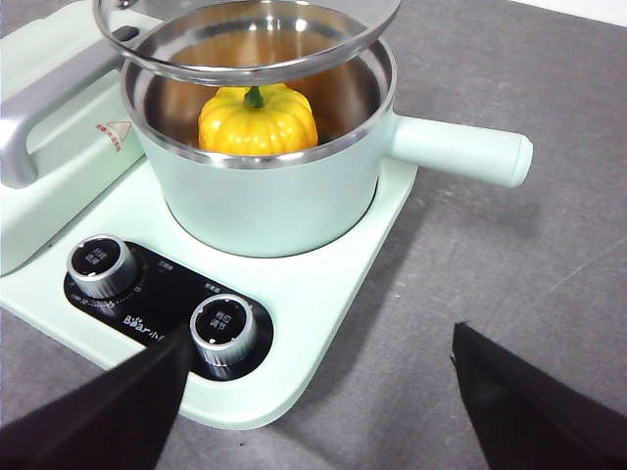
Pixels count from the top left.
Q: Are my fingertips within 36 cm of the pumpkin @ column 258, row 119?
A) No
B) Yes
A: B
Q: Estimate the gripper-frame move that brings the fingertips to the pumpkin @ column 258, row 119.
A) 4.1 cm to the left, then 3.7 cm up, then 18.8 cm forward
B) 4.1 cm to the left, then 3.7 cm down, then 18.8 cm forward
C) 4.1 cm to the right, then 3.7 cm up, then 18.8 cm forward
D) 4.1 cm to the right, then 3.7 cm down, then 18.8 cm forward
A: A
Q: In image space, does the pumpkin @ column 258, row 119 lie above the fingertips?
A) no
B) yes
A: B
